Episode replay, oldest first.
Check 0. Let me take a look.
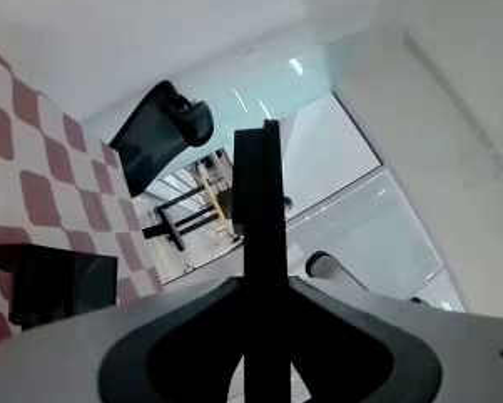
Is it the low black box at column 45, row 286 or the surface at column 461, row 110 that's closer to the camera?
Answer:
low black box at column 45, row 286
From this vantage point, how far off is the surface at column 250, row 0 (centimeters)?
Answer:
96
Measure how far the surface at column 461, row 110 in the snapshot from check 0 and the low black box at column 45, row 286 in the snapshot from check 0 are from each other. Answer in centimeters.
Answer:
309
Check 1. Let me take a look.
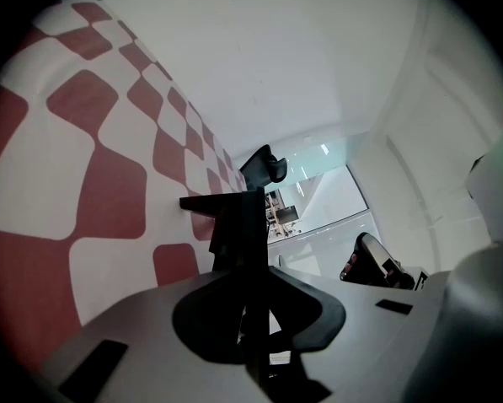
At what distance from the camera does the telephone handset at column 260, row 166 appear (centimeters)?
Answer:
104
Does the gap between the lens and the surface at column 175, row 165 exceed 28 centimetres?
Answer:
no
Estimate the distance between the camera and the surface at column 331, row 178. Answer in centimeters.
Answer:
225
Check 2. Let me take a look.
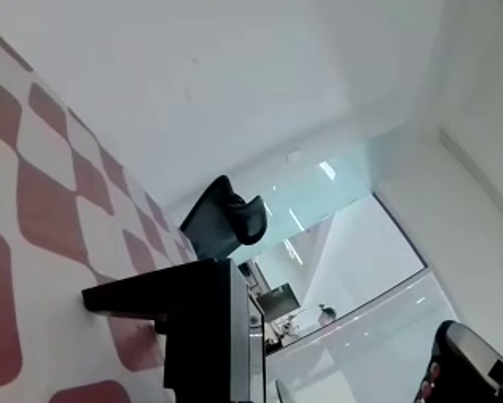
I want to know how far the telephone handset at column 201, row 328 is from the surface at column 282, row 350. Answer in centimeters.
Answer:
214
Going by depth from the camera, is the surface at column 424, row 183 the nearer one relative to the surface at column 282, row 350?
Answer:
no
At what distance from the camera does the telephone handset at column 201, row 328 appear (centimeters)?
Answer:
9
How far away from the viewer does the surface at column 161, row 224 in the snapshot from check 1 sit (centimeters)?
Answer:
12
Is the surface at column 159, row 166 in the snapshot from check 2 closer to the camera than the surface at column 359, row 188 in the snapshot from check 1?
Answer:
yes
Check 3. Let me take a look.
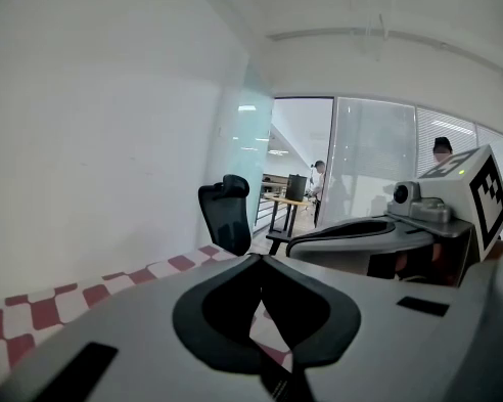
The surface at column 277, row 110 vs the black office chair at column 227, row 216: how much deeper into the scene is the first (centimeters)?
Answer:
103
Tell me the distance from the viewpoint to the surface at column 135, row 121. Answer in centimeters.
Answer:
71
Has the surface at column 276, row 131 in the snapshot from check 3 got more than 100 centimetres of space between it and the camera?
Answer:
yes
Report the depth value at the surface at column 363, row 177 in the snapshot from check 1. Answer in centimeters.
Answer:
176
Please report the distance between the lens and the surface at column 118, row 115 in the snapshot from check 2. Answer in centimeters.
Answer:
88
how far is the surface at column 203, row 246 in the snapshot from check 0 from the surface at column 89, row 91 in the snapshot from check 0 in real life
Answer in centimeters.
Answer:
250
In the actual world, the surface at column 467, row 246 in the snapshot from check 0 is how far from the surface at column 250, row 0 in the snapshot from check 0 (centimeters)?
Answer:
275
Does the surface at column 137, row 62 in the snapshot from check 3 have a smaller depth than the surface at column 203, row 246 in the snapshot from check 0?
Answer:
yes
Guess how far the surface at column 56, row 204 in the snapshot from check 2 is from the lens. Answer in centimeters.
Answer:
16
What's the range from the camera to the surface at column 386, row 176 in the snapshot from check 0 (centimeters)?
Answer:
220
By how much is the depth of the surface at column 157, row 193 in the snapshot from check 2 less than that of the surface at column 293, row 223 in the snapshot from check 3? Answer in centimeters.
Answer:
191
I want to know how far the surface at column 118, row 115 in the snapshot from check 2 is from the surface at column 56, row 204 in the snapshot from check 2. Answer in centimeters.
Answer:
86
